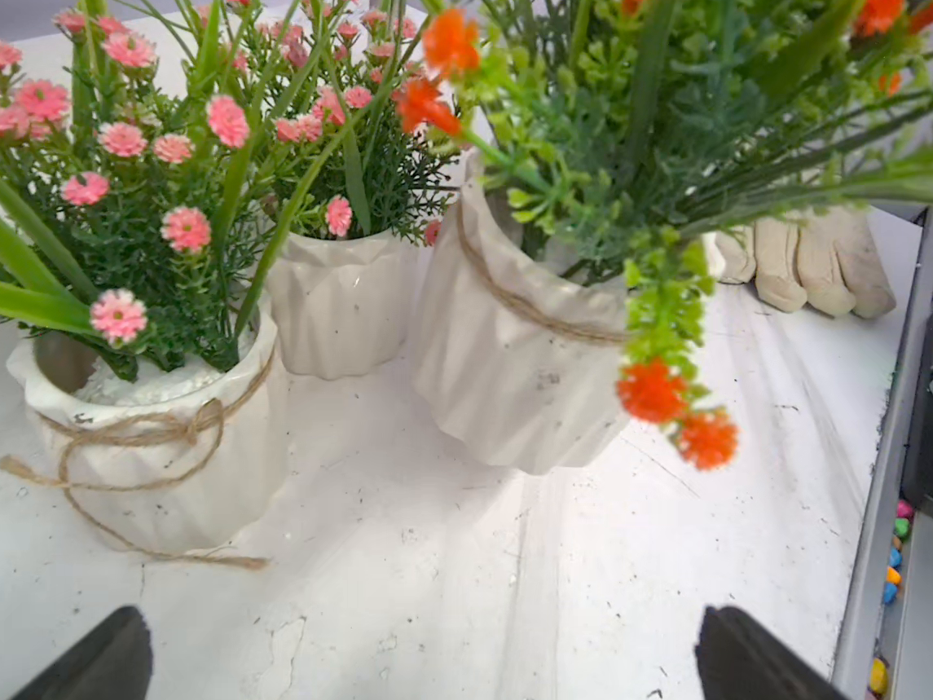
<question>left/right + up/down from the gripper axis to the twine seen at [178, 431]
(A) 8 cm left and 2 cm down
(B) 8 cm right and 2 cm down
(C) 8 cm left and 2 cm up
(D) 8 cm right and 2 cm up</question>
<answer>(A) 8 cm left and 2 cm down</answer>
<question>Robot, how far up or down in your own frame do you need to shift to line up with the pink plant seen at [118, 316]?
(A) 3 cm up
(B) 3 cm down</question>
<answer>(A) 3 cm up</answer>
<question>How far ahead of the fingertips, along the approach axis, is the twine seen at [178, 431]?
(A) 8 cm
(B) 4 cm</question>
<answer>(A) 8 cm</answer>
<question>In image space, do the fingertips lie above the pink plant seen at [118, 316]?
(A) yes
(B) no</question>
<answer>(B) no</answer>
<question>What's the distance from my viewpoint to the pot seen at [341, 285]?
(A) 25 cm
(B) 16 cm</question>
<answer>(A) 25 cm</answer>
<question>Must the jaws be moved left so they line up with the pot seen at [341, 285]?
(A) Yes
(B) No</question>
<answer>(A) Yes</answer>
